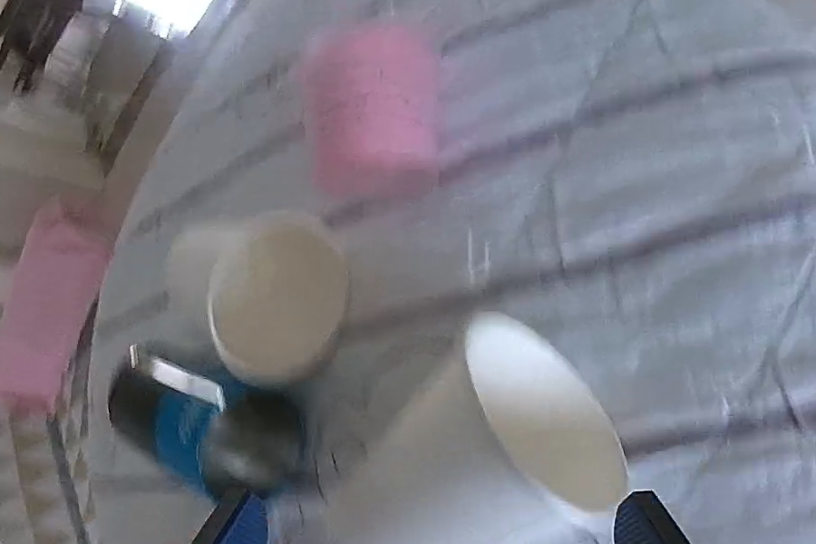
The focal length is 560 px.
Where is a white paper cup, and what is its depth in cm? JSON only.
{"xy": [505, 452], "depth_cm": 13.2}
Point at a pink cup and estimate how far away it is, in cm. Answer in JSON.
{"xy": [369, 80], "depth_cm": 20.3}
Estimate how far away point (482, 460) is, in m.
0.137
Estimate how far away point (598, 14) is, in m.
0.200
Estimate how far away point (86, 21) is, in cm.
286.8
